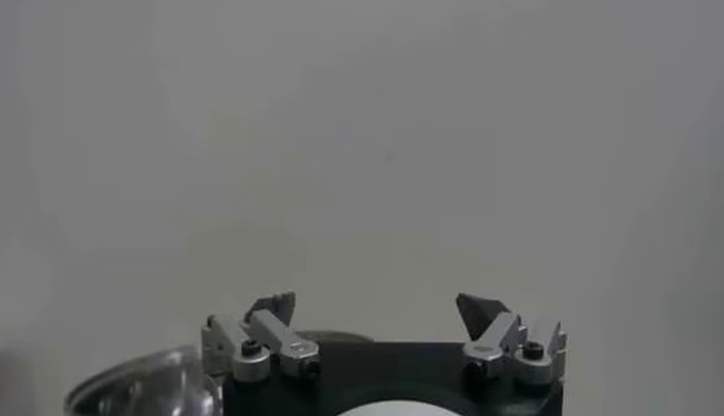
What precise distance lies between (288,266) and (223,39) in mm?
429

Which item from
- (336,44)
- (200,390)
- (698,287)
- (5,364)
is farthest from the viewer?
(5,364)

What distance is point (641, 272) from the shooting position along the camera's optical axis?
0.606m

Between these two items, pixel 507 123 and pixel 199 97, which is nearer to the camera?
pixel 507 123

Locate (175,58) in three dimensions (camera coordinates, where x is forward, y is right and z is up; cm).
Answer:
(78.2, -34.8, 27.9)

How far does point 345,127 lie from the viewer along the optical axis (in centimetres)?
70.9

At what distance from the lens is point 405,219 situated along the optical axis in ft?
2.228

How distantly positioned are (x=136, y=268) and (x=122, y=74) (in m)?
0.372

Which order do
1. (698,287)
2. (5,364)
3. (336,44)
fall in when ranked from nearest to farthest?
(698,287) → (336,44) → (5,364)

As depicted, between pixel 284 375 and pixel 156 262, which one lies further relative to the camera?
pixel 156 262

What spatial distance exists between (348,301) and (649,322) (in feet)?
1.431

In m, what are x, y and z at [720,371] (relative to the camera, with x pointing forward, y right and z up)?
(0.578, 0.485, -0.220)

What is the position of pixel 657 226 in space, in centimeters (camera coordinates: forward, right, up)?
(60.6, 42.1, -2.6)

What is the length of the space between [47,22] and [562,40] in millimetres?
975

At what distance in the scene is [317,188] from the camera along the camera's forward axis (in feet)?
2.332

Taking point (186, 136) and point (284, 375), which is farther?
point (186, 136)

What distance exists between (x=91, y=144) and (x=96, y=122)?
4.4cm

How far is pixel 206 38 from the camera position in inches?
30.43

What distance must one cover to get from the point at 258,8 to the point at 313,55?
0.467 feet

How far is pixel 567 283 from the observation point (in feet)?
2.051

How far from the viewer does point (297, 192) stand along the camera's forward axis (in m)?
0.717

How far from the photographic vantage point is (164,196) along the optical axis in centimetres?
76.7

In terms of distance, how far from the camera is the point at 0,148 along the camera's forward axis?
849 mm
